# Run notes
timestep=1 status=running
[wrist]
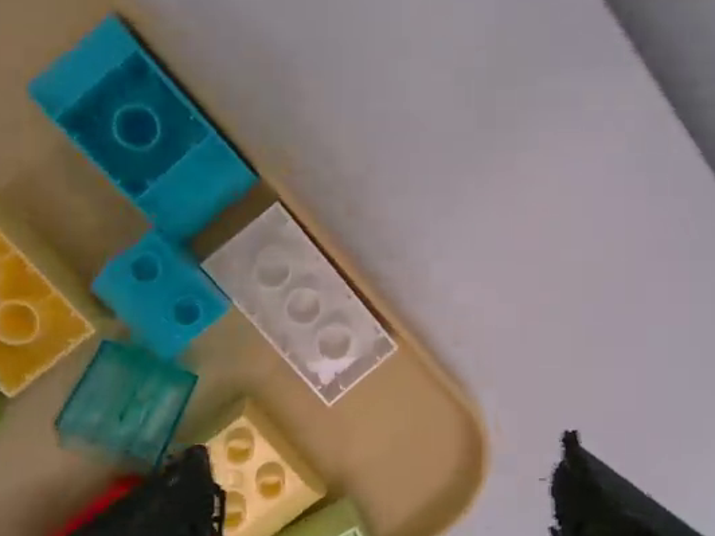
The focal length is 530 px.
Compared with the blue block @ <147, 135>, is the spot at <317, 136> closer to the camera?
nope
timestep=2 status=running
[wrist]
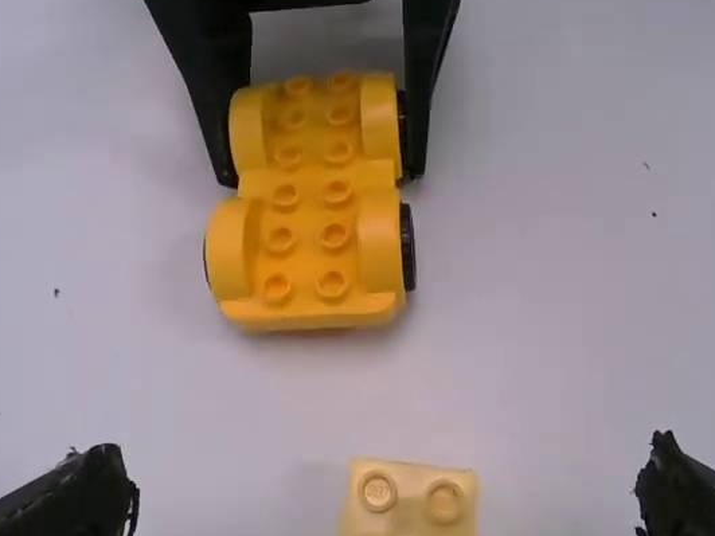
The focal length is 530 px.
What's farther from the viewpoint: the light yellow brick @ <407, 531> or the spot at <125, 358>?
the spot at <125, 358>
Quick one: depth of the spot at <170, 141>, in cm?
21.1 cm
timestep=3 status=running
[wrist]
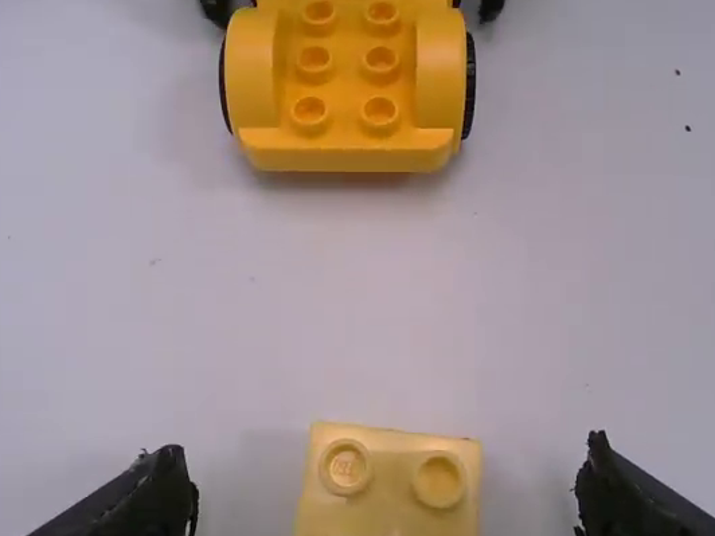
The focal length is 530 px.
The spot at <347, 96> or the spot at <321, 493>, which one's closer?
the spot at <321, 493>
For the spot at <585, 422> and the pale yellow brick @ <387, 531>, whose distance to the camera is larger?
the spot at <585, 422>
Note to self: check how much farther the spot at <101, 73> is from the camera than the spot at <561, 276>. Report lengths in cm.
3.3 cm
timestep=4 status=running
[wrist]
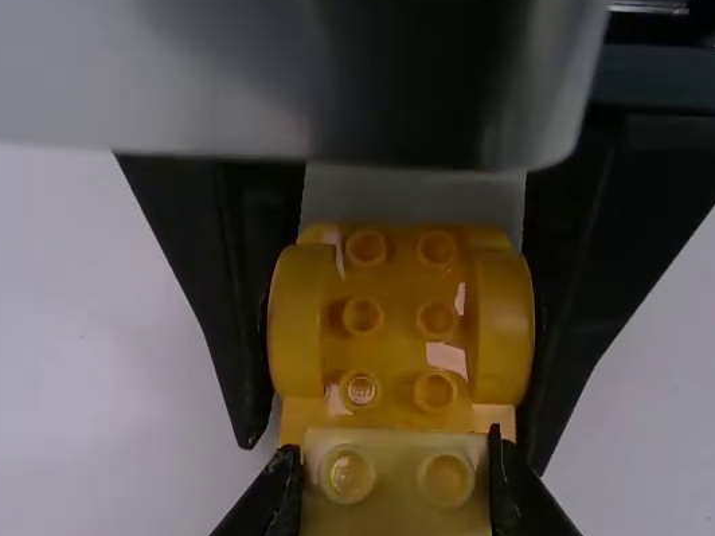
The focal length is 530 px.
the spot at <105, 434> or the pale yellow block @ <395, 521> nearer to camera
the pale yellow block @ <395, 521>
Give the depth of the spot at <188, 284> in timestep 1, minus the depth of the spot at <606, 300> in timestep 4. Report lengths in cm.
6.6 cm
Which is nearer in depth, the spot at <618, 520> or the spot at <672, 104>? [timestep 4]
the spot at <672, 104>
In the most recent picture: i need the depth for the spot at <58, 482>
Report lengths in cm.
13.3 cm
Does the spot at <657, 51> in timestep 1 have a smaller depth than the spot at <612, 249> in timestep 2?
nope
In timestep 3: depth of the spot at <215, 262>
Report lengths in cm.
13.3 cm
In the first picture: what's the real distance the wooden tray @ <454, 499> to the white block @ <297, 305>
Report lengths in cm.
10.2 cm
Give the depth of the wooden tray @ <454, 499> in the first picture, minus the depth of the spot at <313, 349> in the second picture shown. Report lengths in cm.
3.7 cm
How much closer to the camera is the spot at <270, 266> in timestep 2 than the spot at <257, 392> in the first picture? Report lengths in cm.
3.2 cm
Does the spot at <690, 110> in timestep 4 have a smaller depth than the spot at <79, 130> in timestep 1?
yep
